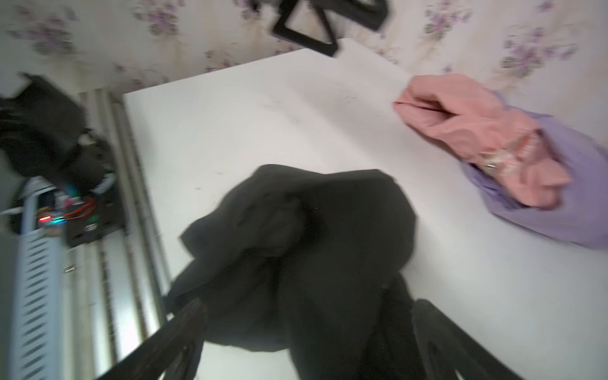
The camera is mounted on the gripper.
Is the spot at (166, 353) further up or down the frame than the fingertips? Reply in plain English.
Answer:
In the frame, the spot at (166, 353) appears further down.
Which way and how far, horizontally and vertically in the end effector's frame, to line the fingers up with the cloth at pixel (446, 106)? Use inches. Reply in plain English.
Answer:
To center the cloth at pixel (446, 106) on the tool axis, the gripper moves 10.4 in right and 1.4 in up.
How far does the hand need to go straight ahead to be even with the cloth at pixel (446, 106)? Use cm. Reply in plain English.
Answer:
Only counting the approach direction, the cloth at pixel (446, 106) is forward of the fingertip plane by 35.8 cm.
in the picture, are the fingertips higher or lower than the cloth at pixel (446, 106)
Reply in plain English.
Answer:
The fingertips are lower in the picture.
